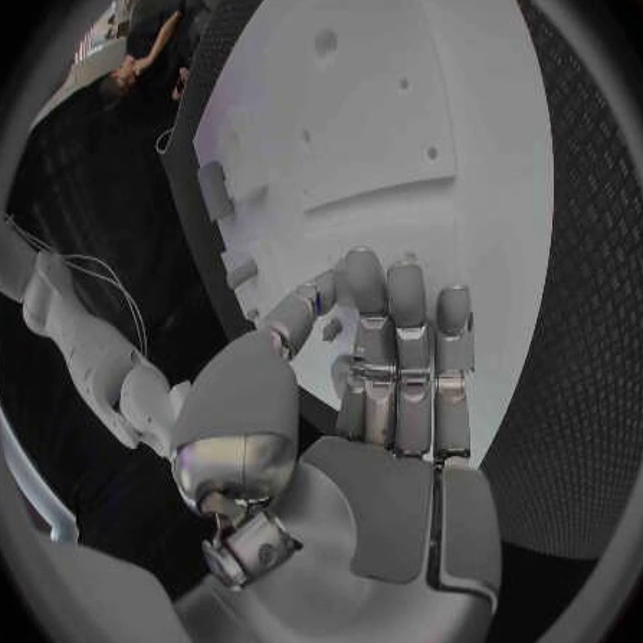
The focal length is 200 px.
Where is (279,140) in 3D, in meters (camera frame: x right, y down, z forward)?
(-0.036, -0.122, 0.138)

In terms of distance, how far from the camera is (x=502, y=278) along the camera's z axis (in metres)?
0.080

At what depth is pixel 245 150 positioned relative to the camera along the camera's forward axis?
0.148 metres

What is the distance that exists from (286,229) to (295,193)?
3.3cm

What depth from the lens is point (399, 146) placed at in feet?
0.277

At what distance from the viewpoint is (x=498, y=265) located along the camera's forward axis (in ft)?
0.263

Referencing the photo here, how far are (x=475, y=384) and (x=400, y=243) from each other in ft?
0.326

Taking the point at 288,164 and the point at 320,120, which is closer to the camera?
the point at 320,120

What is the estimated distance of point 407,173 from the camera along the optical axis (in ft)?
0.291

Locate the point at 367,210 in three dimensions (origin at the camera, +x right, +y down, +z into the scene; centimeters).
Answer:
(3.1, -6.1, 12.4)

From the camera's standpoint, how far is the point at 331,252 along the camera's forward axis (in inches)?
5.87

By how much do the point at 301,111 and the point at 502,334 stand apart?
0.181m

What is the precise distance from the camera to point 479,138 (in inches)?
2.40

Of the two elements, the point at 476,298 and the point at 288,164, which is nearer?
the point at 476,298

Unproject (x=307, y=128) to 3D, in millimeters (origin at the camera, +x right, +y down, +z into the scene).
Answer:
(-11, -109, 114)

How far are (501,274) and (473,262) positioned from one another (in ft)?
0.056

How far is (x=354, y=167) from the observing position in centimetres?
10.7

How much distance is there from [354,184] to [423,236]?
0.165ft

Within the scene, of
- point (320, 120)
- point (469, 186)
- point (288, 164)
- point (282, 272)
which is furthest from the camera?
point (282, 272)

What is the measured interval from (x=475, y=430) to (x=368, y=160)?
0.183 m

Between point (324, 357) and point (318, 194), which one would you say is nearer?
point (318, 194)

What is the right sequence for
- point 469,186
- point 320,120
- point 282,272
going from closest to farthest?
point 469,186, point 320,120, point 282,272

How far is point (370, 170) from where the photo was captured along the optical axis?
4.01 inches
